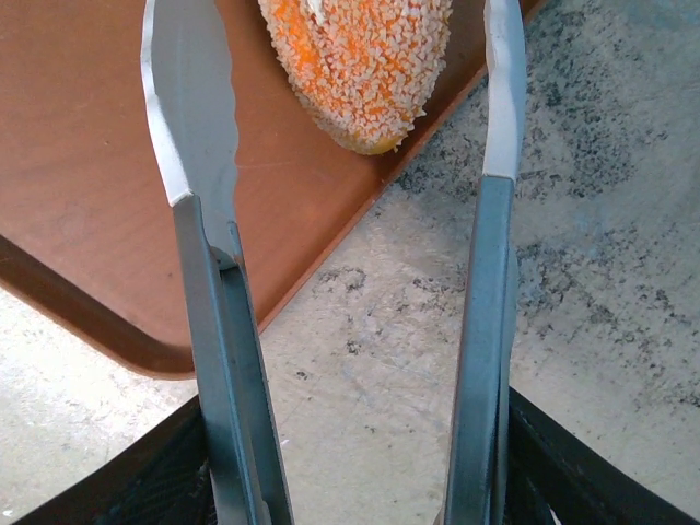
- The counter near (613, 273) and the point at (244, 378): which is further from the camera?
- the counter near (613, 273)
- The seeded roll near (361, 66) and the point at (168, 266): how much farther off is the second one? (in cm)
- 4.2 cm
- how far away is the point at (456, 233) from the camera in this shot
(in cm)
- 19.3 cm
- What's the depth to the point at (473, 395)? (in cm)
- 7.4 cm
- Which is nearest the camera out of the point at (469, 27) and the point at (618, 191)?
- the point at (469, 27)
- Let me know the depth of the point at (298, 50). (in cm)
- 13.1 cm
